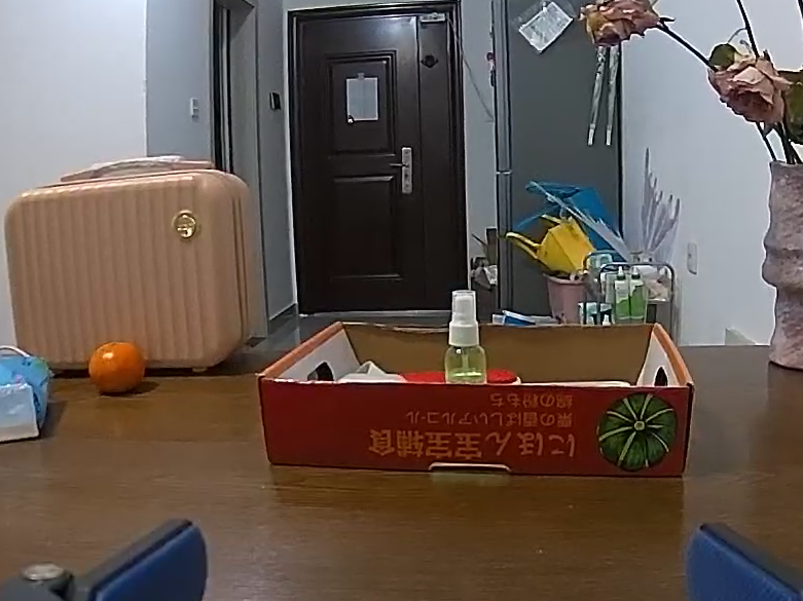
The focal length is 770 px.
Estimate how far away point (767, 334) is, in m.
1.593
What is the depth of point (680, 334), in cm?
236.8
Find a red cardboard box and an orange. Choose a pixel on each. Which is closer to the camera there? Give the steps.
Red cardboard box: pixel (558, 421), depth: about 55.6 cm
Orange: pixel (118, 366), depth: about 80.1 cm
Comparison: 55.6 < 80.1
Answer: red cardboard box
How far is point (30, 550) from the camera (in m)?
0.449
